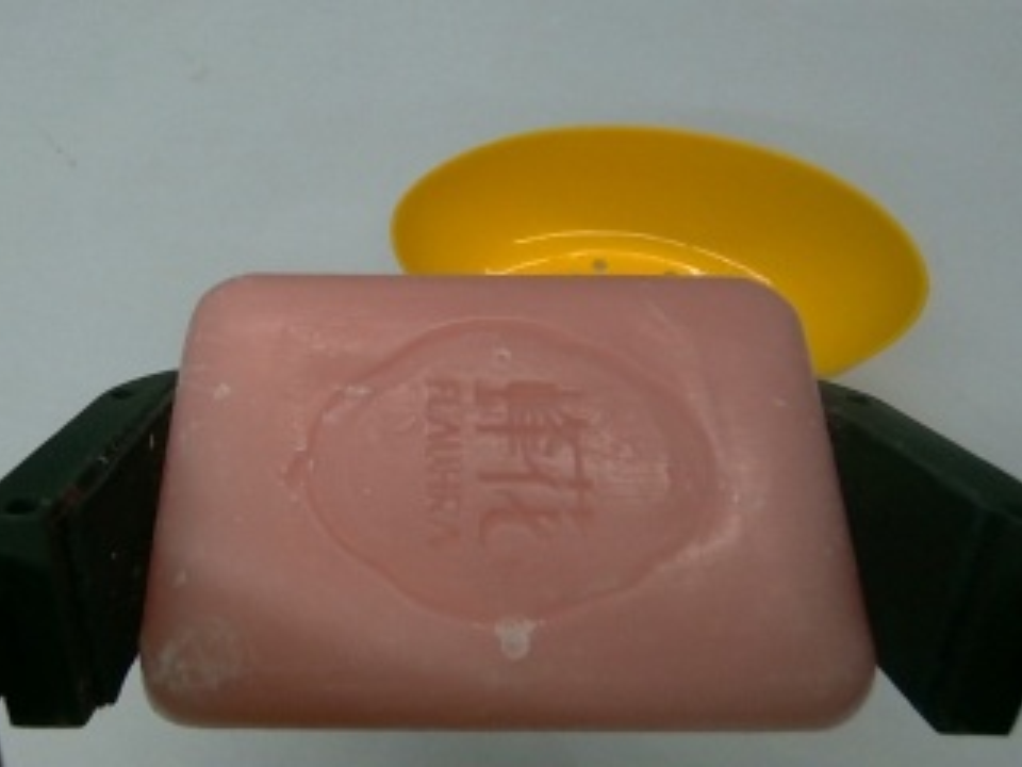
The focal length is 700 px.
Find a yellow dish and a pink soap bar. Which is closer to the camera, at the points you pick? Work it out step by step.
Yellow dish: at (768, 225), depth ≈ 18.0 cm
Pink soap bar: at (506, 512), depth ≈ 7.2 cm
Comparison: 7.2 < 18.0
Closer to the camera: pink soap bar
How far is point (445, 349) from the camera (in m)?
0.080
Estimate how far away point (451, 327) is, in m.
0.081
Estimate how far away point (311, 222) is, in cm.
26.8
